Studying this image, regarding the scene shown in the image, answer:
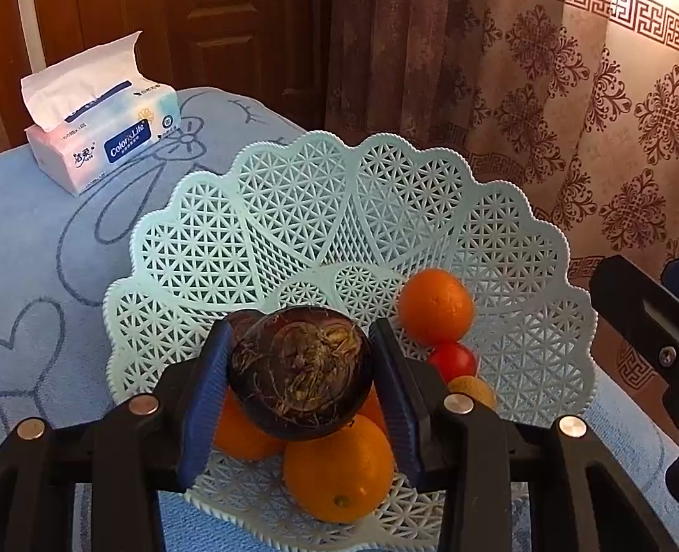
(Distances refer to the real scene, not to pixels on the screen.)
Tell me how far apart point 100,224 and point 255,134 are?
16.6cm

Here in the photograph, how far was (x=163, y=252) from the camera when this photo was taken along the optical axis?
0.180 meters

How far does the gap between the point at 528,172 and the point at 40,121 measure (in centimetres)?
69.5

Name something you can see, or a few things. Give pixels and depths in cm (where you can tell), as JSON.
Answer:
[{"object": "small red fruit", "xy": [454, 361], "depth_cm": 16.9}, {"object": "small brown fruit", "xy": [475, 389]}, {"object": "pale green lattice basket", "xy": [342, 216], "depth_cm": 24.0}, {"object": "dark purple round fruit", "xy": [302, 379], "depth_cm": 10.2}, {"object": "patterned curtain", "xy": [561, 76], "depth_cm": 47.7}, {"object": "tissue pack", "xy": [101, 140], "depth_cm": 26.0}]

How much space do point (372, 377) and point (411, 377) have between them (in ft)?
0.075

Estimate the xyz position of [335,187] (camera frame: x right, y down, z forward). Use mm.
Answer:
(-2, -54, 238)

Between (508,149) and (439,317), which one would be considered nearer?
(439,317)

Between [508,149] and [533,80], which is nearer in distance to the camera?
[533,80]

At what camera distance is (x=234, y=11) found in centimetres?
83.2

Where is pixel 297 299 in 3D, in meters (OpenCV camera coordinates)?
(-0.023, 0.013, 0.215)

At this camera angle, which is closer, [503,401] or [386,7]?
[503,401]

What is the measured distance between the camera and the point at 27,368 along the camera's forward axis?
0.162 m

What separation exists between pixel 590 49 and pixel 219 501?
25.37 inches

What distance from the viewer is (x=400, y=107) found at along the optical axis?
731 mm

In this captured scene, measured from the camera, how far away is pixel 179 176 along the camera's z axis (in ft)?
0.926

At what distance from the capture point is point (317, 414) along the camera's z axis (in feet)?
0.332

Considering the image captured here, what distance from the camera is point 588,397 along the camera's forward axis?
0.412 ft

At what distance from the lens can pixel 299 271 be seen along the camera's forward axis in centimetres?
22.9
